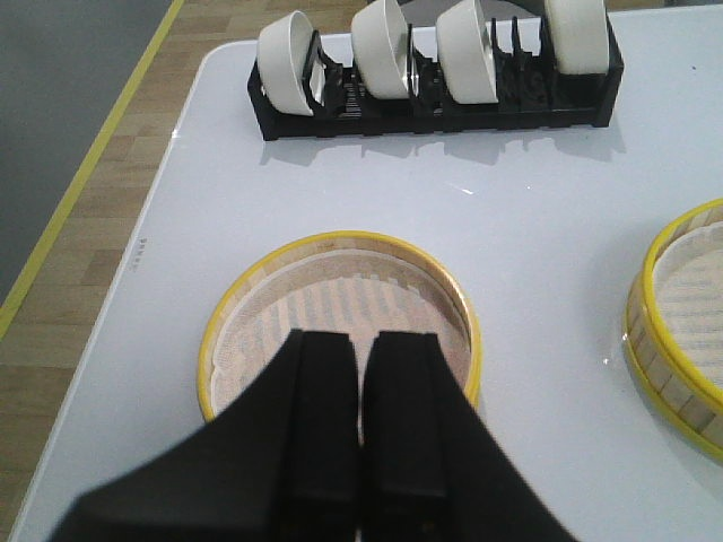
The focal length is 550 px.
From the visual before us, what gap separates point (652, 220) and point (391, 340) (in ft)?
1.687

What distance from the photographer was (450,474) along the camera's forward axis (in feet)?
0.244

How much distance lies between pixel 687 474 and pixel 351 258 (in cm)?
30.9

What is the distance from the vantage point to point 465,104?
2.112ft

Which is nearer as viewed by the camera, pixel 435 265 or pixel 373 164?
pixel 435 265

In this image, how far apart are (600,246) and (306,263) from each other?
28.0 cm

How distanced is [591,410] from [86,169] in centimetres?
209.9

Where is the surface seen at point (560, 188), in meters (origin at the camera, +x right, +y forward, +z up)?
(0.208, 0.583, 0.061)

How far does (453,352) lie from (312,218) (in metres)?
0.231

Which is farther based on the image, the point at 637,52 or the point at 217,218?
the point at 637,52

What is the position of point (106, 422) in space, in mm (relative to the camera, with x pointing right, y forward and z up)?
(-219, 479, -152)

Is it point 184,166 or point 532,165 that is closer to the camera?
point 532,165

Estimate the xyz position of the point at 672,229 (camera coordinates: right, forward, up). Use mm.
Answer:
(250, 451, 13)

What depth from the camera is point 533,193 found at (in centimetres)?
58.3

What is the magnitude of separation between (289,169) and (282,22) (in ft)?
0.542

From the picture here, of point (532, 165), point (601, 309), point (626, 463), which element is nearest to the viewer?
point (626, 463)

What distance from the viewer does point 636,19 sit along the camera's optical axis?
0.750 meters

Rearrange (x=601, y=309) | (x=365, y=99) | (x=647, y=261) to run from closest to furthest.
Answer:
(x=647, y=261), (x=601, y=309), (x=365, y=99)

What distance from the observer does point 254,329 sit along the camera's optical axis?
1.615 ft

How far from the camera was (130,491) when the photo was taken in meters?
0.065

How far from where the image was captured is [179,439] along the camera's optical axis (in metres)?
0.463

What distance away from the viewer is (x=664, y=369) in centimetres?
40.2

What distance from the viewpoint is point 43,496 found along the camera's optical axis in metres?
0.444
